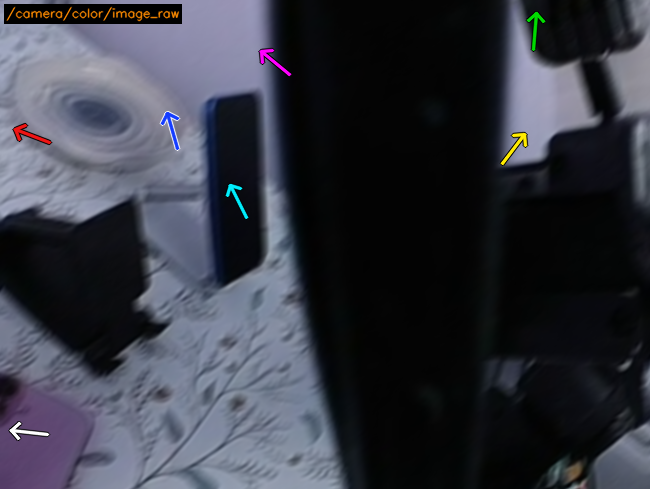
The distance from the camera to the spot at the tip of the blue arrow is 66 centimeters.
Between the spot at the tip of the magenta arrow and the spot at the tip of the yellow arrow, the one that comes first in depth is the spot at the tip of the yellow arrow.
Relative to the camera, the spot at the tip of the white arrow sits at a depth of 31 centimeters.
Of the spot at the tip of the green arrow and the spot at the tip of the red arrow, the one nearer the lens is the spot at the tip of the green arrow.
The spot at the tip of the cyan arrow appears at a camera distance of 47 centimeters.
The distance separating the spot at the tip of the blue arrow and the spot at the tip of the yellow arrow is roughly 38 centimeters.
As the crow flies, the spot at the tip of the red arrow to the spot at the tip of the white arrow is 32 centimeters.
